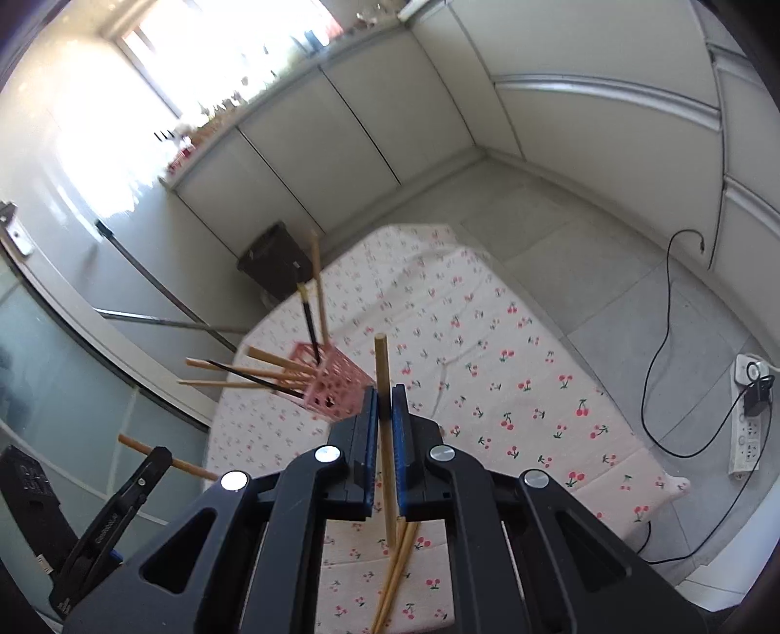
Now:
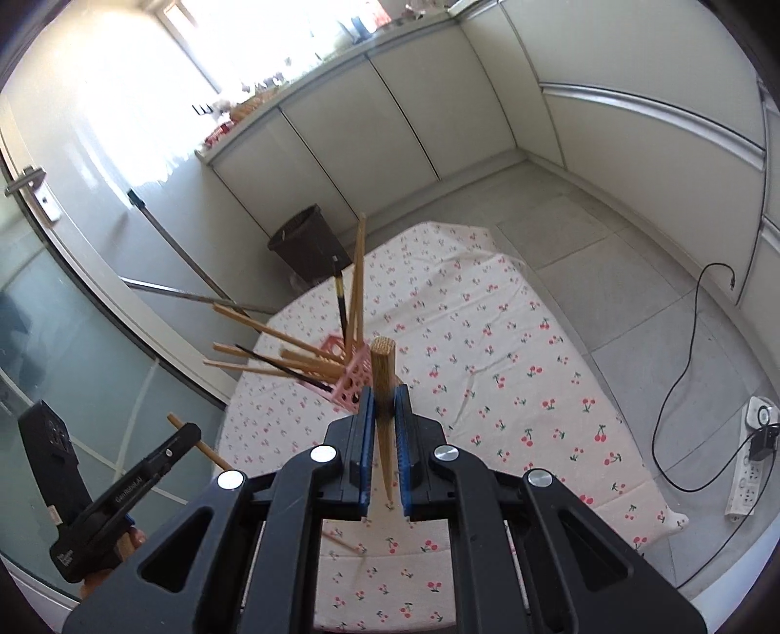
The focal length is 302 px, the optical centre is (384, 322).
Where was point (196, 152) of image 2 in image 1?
[160, 179]
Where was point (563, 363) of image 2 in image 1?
[534, 343]
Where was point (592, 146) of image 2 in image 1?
[547, 134]
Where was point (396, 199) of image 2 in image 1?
[359, 208]
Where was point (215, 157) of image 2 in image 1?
[178, 182]
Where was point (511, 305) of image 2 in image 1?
[477, 294]
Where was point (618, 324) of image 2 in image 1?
[591, 303]
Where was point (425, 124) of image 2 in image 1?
[382, 131]
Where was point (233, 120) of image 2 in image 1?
[194, 144]
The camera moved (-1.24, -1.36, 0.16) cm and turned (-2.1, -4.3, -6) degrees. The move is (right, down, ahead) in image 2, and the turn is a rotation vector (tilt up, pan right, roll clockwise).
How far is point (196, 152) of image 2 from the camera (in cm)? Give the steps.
Match in image 1: (160, 179)
Lens distortion: too large to triangulate
Depth by eye ≈ 95.0 cm
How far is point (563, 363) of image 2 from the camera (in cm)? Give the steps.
Match in image 1: (534, 343)
Lens distortion: too large to triangulate
Depth by eye ≈ 28.4 cm
